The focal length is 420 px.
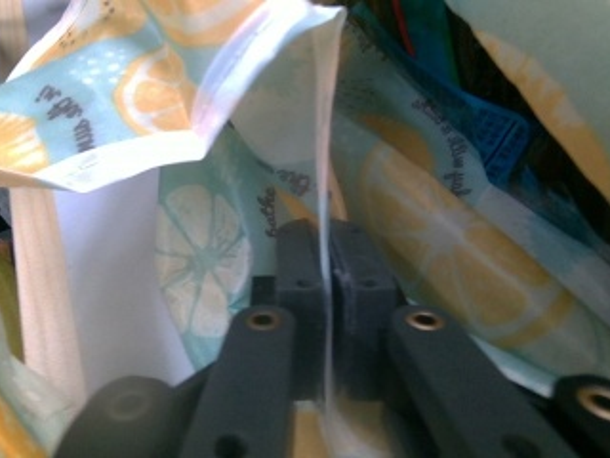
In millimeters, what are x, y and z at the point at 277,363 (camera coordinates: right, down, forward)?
(-4, 20, 62)

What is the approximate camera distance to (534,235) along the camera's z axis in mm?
121

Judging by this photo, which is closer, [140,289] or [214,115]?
[214,115]

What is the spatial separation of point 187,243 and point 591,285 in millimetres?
117

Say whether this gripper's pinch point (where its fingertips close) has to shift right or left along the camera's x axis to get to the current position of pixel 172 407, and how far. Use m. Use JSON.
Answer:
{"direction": "left", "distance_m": 0.021}

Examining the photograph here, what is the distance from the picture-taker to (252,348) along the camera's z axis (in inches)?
2.54

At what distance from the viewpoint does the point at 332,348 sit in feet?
0.283

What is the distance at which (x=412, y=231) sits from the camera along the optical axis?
0.408 feet

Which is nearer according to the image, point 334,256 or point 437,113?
point 334,256

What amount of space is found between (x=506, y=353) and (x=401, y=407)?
0.139ft

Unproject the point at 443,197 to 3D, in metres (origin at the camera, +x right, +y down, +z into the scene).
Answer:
(0.041, -0.009, 0.127)

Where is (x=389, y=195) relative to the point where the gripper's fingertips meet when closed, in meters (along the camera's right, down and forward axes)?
(0.024, -0.019, 0.018)

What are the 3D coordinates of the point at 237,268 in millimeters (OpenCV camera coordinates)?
(-21, 12, 129)

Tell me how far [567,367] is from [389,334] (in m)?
0.054

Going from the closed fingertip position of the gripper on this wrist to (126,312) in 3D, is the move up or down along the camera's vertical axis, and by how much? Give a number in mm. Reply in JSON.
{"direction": "down", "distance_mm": 25}

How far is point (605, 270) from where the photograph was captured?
0.104 m

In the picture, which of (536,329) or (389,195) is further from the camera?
(389,195)

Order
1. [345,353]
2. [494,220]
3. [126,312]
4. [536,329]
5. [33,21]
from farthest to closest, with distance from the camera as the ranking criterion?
[33,21]
[126,312]
[494,220]
[536,329]
[345,353]

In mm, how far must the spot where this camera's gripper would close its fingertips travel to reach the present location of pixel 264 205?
29

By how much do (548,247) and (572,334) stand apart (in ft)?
0.086

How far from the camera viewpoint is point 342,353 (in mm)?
82

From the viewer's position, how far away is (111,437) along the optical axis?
51 mm

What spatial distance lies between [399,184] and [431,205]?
13 millimetres

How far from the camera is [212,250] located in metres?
0.136

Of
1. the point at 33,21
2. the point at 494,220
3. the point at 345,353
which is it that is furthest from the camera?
the point at 33,21

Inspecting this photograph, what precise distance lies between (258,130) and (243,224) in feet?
0.100

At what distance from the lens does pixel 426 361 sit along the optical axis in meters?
0.063
